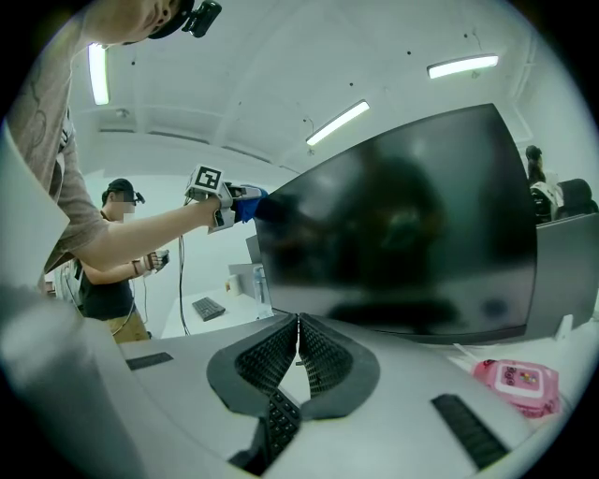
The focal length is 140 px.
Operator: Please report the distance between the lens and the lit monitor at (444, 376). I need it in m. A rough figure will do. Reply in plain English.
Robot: This image doesn't seem to have a lit monitor in it.
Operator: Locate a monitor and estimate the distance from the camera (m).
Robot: (402, 228), 0.2 metres
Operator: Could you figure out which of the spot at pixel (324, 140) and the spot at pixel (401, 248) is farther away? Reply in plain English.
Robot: Of the spot at pixel (324, 140) and the spot at pixel (401, 248), the camera is farther from the spot at pixel (324, 140).
